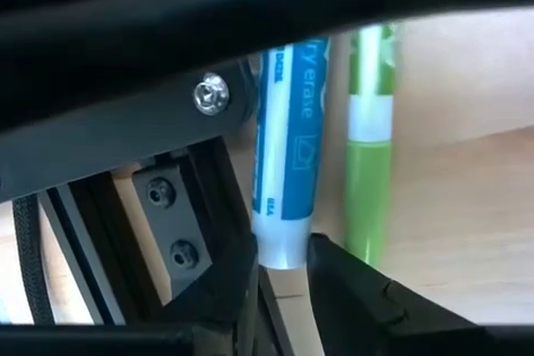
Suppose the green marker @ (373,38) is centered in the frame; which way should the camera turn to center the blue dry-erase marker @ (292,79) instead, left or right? left
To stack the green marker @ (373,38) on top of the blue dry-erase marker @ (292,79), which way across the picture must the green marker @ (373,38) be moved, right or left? left
